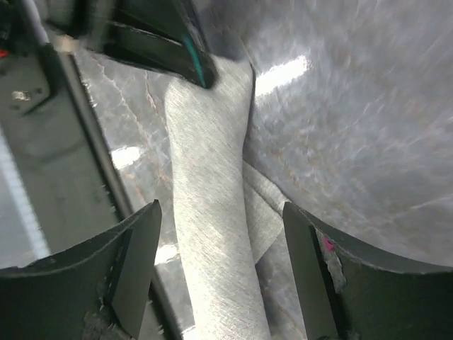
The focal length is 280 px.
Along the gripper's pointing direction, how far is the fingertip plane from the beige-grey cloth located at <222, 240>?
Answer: 1.3 centimetres
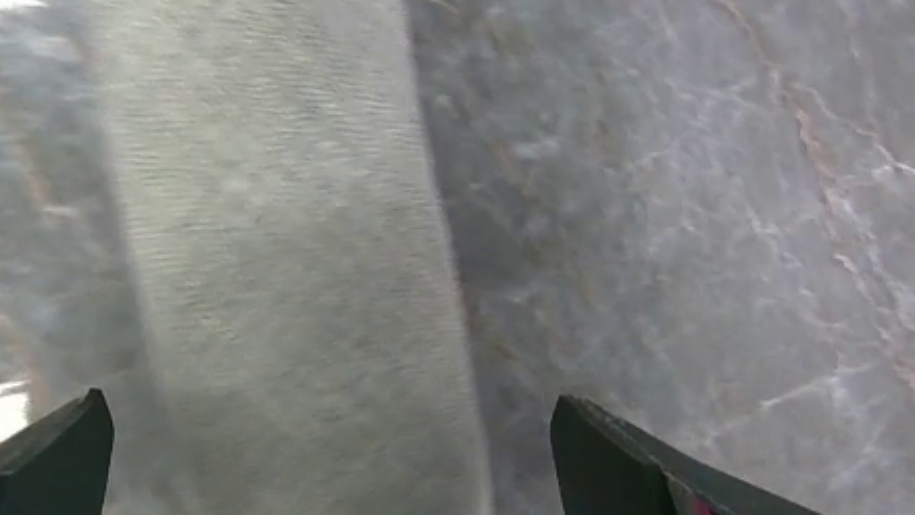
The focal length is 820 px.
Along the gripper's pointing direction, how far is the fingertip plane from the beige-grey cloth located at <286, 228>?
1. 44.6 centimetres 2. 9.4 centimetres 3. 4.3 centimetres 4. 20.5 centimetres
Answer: 3
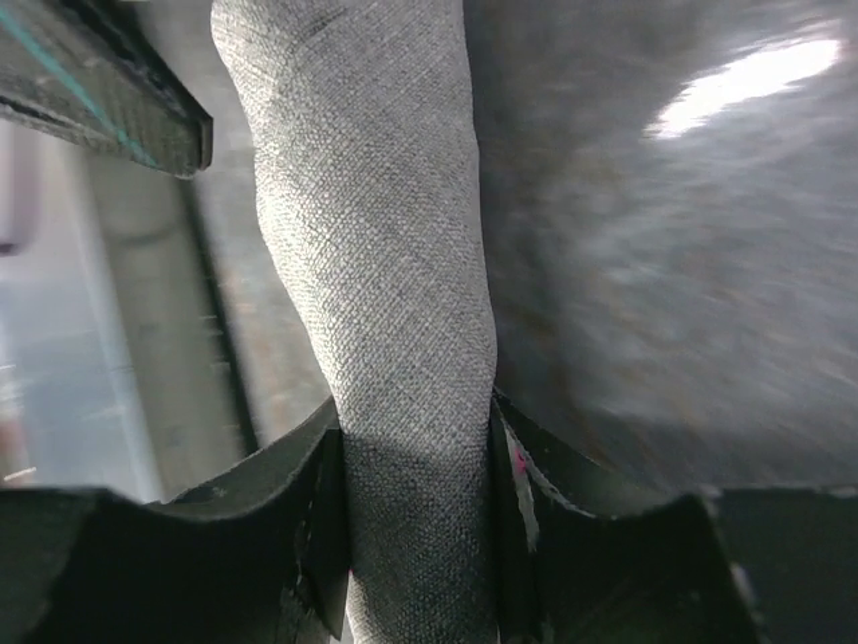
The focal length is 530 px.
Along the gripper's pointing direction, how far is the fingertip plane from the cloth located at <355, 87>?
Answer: 1.9 centimetres
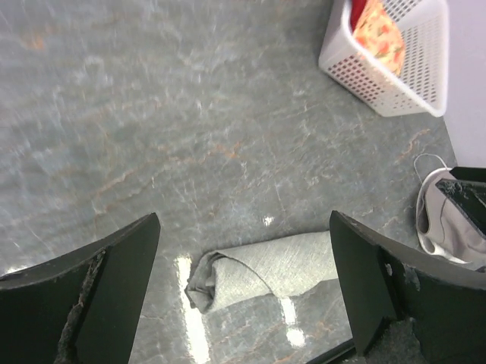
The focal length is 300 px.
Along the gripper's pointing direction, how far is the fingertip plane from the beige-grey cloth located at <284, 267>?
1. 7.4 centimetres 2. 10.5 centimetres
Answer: 1
